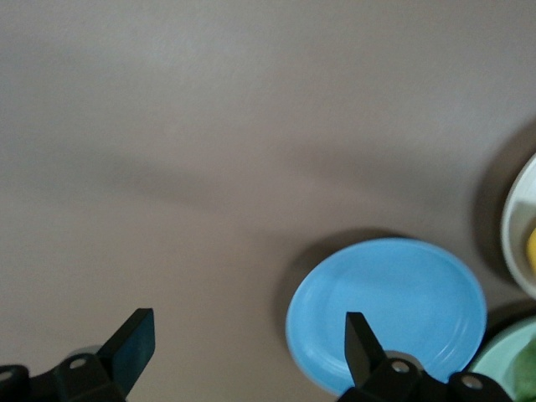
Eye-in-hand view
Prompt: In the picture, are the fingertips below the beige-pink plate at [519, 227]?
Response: yes

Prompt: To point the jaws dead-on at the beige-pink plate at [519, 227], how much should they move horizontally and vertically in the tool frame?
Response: right: 24.5 cm and up: 2.8 cm

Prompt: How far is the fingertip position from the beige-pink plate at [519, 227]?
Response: 28.4 cm

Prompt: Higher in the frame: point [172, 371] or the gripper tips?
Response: the gripper tips

